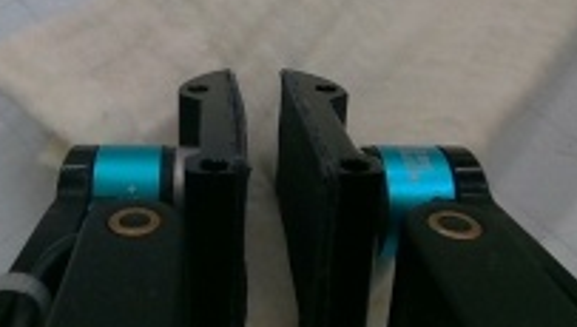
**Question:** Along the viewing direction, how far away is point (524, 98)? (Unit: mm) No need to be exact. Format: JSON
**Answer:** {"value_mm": 129}

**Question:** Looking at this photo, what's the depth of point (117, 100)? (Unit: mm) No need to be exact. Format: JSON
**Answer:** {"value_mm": 105}

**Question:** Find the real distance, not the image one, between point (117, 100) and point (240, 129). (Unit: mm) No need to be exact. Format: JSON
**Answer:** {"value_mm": 31}

